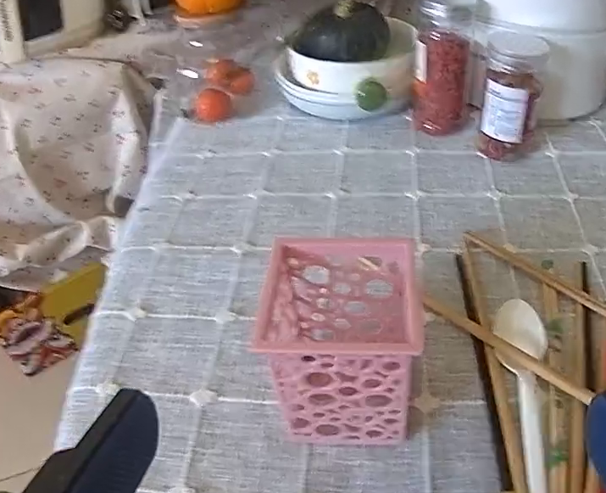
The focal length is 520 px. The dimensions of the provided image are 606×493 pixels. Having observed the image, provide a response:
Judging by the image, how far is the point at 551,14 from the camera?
1.393 ft

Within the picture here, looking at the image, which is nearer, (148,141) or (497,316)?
(497,316)

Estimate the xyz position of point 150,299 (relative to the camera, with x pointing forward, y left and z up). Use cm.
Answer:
(39.7, 12.0, -4.1)

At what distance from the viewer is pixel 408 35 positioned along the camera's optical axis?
0.56 m

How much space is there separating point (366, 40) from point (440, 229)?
236 millimetres

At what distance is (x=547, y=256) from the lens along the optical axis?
1.263ft

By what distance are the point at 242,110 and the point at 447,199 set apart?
0.903 ft

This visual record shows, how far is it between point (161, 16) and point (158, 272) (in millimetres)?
364

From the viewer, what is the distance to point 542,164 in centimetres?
47.2

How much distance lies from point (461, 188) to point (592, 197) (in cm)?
12.6

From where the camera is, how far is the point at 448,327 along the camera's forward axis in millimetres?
347

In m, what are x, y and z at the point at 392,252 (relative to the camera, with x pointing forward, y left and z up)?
(0.266, -0.046, -0.003)

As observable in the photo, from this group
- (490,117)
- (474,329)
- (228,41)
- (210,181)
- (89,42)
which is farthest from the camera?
(89,42)

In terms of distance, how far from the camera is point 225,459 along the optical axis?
29.2 cm

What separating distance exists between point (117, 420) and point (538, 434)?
258mm

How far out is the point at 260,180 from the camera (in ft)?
1.62

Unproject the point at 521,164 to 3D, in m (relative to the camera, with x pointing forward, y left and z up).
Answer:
(0.476, -0.213, 0.082)

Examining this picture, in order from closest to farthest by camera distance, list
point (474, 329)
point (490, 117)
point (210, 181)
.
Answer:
point (474, 329) < point (490, 117) < point (210, 181)

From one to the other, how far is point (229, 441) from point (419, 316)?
0.15m

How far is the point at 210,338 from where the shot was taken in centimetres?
36.4

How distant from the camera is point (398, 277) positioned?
0.868ft

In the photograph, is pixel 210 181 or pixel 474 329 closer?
pixel 474 329

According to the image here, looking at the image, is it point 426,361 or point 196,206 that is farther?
point 196,206
